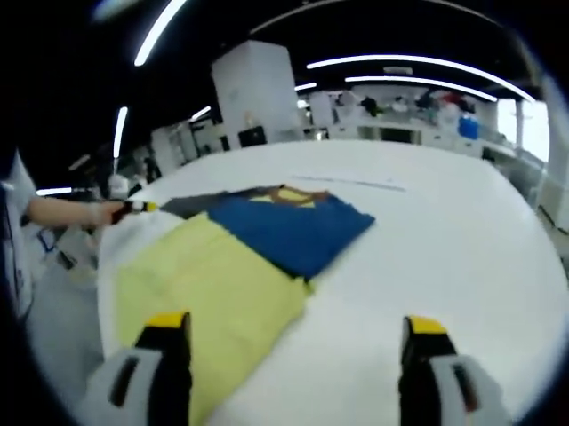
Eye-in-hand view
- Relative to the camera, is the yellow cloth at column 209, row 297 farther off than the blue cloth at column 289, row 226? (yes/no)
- No.
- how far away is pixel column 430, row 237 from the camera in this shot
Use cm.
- ~21.2 centimetres.
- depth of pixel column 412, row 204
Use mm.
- ~287 millimetres.
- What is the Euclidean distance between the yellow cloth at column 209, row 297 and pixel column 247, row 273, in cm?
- ~5.7 centimetres.
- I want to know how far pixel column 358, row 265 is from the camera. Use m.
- ~0.204 metres.
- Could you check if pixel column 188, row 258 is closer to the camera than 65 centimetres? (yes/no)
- Yes.
